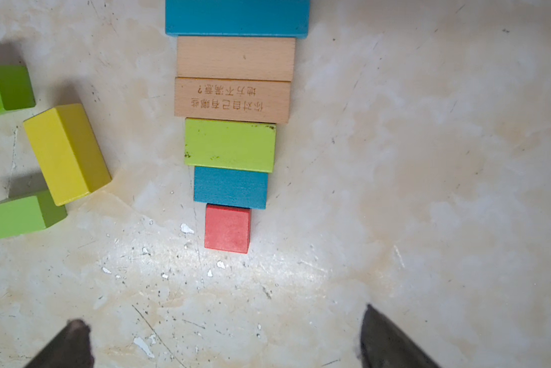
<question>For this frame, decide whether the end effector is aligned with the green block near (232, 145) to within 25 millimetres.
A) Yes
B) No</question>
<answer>A</answer>
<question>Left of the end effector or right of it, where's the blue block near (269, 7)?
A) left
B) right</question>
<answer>B</answer>
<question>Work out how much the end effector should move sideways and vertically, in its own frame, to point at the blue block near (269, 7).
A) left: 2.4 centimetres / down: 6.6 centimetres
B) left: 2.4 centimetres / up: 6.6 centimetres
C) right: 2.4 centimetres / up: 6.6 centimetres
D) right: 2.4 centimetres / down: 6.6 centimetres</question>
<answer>C</answer>
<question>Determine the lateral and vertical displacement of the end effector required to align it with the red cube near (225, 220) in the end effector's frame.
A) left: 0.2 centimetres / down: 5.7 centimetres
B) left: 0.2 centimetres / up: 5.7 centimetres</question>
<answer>A</answer>
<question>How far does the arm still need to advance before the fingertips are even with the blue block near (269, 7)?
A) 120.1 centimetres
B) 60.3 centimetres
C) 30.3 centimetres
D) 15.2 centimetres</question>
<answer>D</answer>
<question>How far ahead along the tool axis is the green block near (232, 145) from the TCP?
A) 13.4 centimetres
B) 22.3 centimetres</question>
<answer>A</answer>
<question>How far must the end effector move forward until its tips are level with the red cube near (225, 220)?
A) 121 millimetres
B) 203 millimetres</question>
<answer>A</answer>
